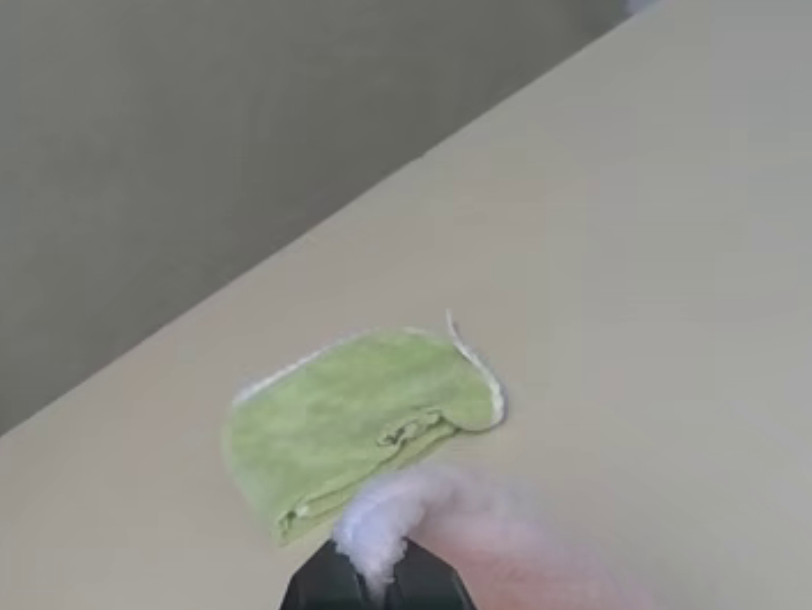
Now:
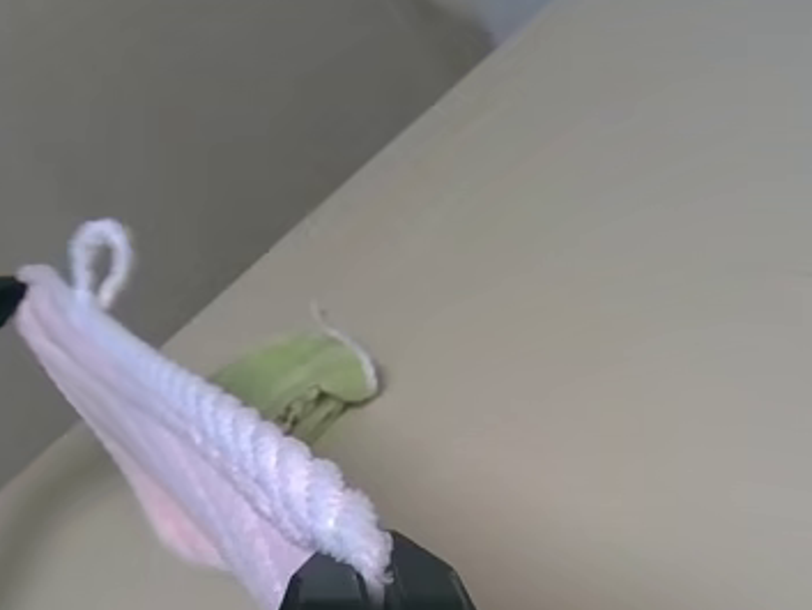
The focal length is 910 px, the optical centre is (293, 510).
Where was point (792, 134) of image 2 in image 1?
out of view
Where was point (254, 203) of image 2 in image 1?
[341, 109]
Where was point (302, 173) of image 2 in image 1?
[400, 84]
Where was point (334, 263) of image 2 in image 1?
[459, 243]
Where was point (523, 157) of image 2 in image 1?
[708, 171]
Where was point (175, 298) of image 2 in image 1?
[236, 200]
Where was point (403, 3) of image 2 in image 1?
out of view
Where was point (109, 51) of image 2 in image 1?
out of view
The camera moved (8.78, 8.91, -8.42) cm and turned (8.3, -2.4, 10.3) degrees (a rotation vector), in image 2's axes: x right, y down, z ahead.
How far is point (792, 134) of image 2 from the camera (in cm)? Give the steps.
In image 1: out of view, so can't triangulate
Depth by eye ≈ 55.3 cm
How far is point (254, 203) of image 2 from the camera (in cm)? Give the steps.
In image 1: (341, 109)
Lens distortion: small
With the camera's turn undone = (341, 109) rotated by (-8.3, 2.4, -10.3) degrees = (318, 252)
Shift in x = 318 - 254 = 64 px
Pixels from centre = 318 - 293 = 25 px
Depth = (focal length * move right - pixels from centre * move ahead) / shift = (910 * 8.78 - 25 * (-8.42)) / 64 = (7989.8 - (-210.5)) / 64 = 8200.3 / 64 = 128.1 cm
